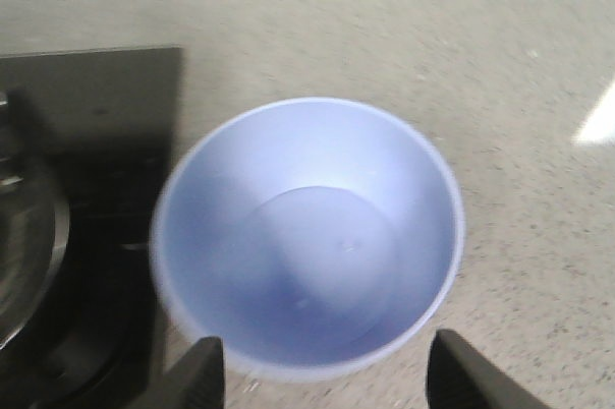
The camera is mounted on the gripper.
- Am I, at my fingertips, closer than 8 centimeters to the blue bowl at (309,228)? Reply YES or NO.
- NO.
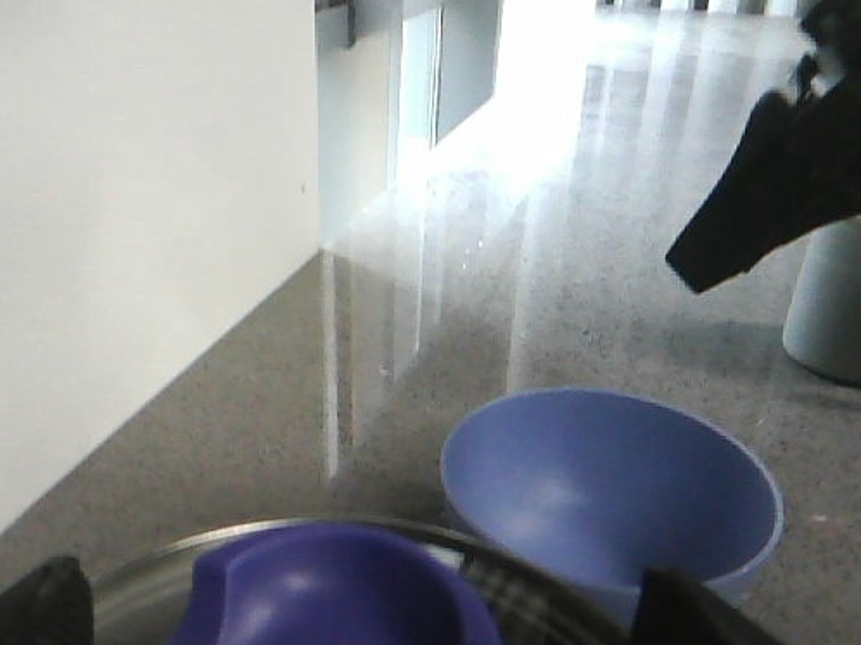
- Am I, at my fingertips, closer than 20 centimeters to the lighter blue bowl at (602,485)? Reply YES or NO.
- NO.
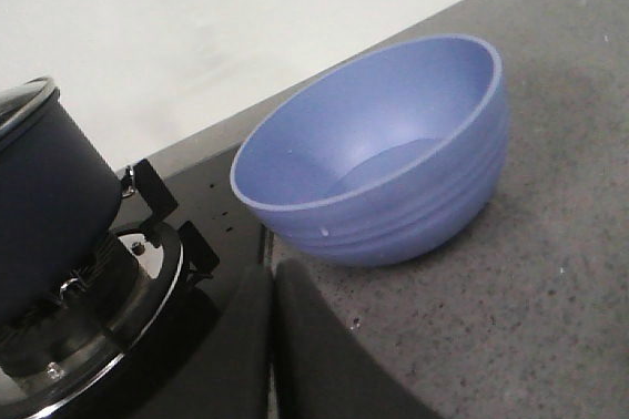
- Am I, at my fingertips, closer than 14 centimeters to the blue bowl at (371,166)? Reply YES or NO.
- NO.
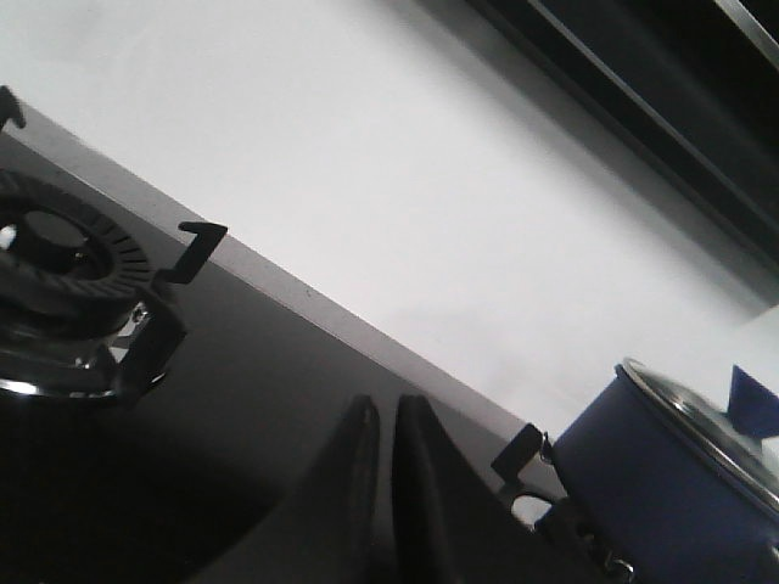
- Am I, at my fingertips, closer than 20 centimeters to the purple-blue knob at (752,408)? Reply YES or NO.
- NO.
